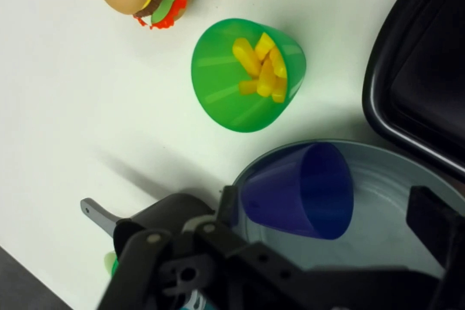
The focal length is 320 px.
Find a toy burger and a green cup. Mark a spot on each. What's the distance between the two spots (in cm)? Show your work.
Toy burger: at (157, 13), depth ≈ 27.2 cm
Green cup: at (243, 113), depth ≈ 25.6 cm
Offset in the image plane ≈ 11.6 cm
Depth offset = 27.2 − 25.6 = 1.6 cm
Straight-line distance = √(offset in the image plane² + depth offset²) = √(11.6² + 1.6²) = 11.7 cm
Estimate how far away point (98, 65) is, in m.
0.384
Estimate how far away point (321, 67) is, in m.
0.269
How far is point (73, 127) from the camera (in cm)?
45.3
